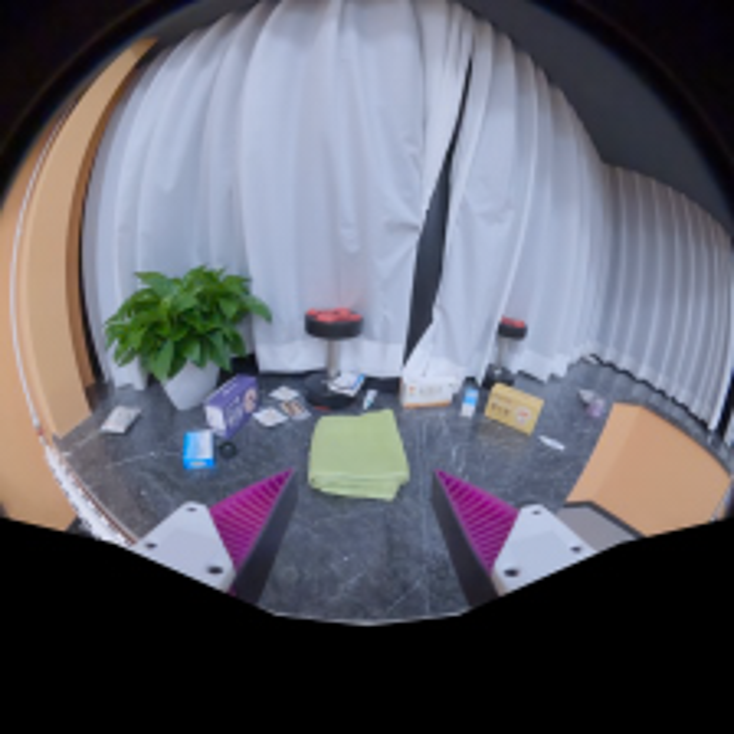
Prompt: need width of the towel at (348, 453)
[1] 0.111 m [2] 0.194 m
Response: [2] 0.194 m

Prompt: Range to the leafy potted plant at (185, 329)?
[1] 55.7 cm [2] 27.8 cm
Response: [1] 55.7 cm

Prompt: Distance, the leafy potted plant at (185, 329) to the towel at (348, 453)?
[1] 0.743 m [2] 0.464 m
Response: [2] 0.464 m

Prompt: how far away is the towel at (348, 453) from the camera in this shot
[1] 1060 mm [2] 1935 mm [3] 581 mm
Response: [3] 581 mm

